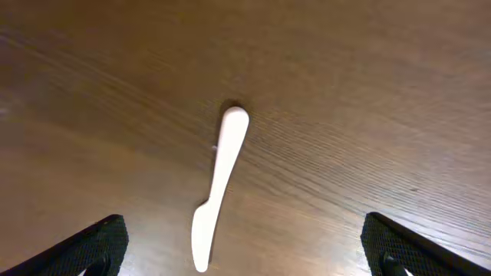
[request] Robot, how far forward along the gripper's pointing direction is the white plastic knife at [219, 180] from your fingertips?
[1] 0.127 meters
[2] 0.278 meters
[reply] 1
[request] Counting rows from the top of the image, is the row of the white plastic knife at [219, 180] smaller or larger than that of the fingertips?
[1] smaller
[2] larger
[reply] 1
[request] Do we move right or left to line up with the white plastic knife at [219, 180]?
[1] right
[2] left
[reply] 2
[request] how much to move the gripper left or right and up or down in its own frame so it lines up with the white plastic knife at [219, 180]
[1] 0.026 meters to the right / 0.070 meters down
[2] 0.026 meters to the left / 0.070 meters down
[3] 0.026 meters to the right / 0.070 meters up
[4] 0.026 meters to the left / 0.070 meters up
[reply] 2
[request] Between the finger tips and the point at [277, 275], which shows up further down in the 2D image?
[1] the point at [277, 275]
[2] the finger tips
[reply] 1
